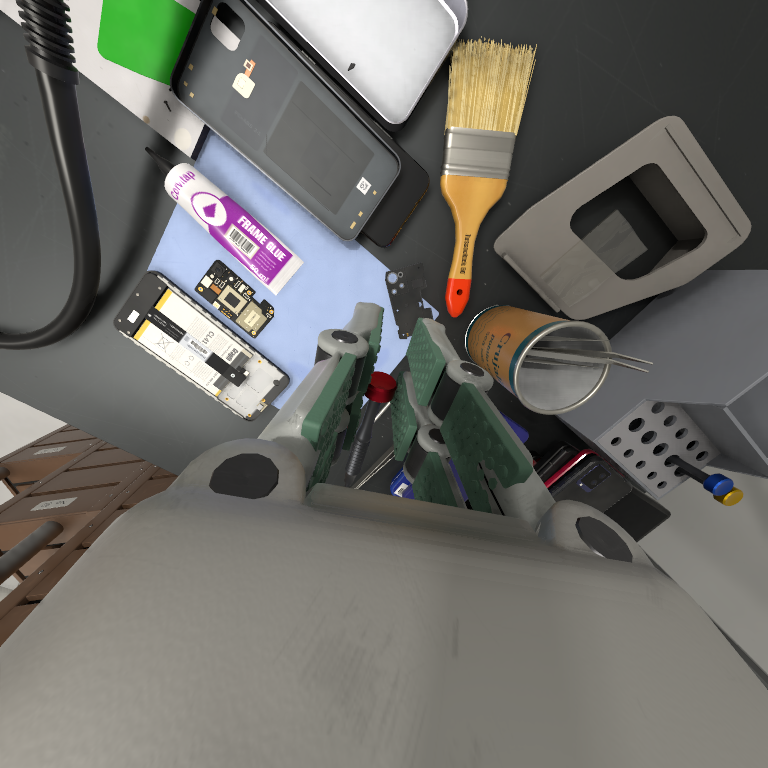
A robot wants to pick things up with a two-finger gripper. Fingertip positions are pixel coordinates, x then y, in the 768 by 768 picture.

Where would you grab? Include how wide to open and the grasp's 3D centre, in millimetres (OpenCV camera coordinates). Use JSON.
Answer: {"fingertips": [[602, 211], [639, 111]], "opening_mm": 69, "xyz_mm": [195, -182, 230]}

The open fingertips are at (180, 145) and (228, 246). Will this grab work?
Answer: No

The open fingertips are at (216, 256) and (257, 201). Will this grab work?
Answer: Yes

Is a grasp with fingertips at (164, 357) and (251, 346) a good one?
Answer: No

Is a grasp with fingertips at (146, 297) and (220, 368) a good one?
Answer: No

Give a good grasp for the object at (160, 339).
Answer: [[185, 382], [234, 321]]

